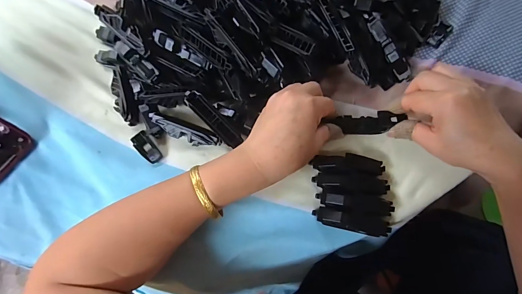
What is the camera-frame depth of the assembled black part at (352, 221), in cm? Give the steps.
Edges: (315, 216), (391, 228)
Real size across the line of sight: about 7.9 cm
Size in pixels = sqrt((391 - 315)^2 + (228 - 216)^2) = 77 px
Focal length: about 290 px
Distance = focal length * real size / size in pixels = 290 * 7.9 / 77 = 29.8 cm
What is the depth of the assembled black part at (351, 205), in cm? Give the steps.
Edges: (320, 199), (394, 207)
Real size across the line of sight: about 7.8 cm
Size in pixels = sqrt((394 - 320)^2 + (207 - 199)^2) = 74 px
Distance = focal length * real size / size in pixels = 290 * 7.8 / 74 = 30.6 cm
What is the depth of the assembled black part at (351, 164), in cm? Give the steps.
Edges: (309, 163), (385, 168)
Real size across the line of sight: about 8.2 cm
Size in pixels = sqrt((385 - 309)^2 + (168 - 163)^2) = 76 px
Distance = focal length * real size / size in pixels = 290 * 8.2 / 76 = 31.3 cm
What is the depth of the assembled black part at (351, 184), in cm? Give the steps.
Edges: (315, 183), (389, 185)
Real size across the line of sight: about 7.9 cm
Size in pixels = sqrt((389 - 315)^2 + (185 - 183)^2) = 74 px
Distance = focal length * real size / size in pixels = 290 * 7.9 / 74 = 31.0 cm
